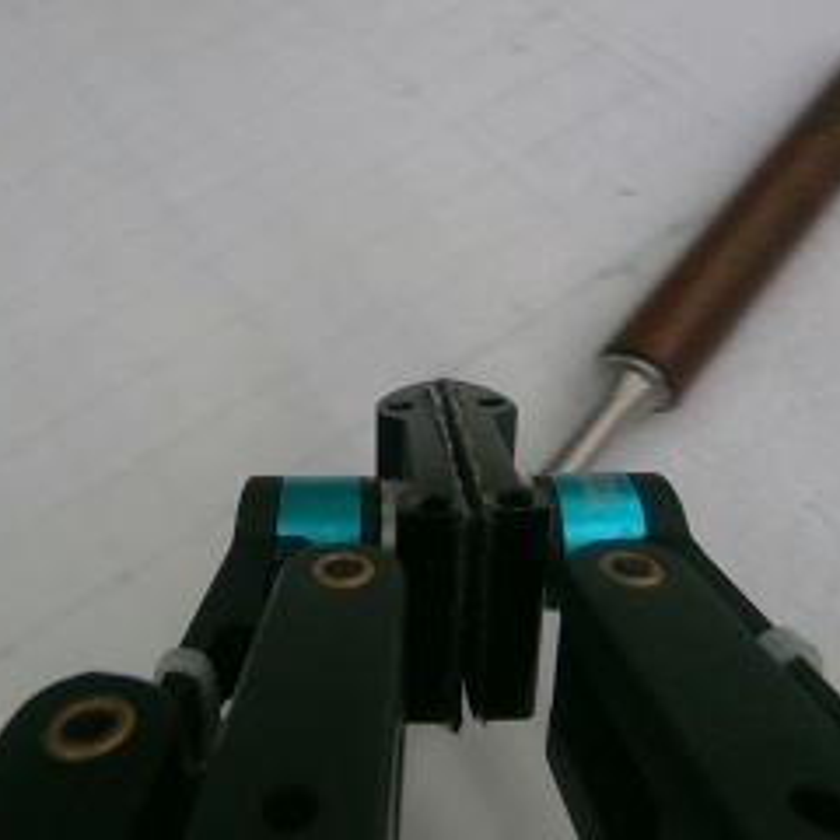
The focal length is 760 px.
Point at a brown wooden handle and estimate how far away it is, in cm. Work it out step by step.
Pixel: (684, 323)
Opposite edges: (763, 166), (816, 211)
Size in pixels = sqrt((816 - 763)**2 + (211 - 166)**2) = 70 px
True size ~ 1.4 cm
Depth = focal length * true size / size in pixels = 760 * 1.4 / 70 = 15.2 cm
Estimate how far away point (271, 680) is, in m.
0.056
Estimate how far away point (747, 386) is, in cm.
14.3
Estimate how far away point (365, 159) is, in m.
0.188
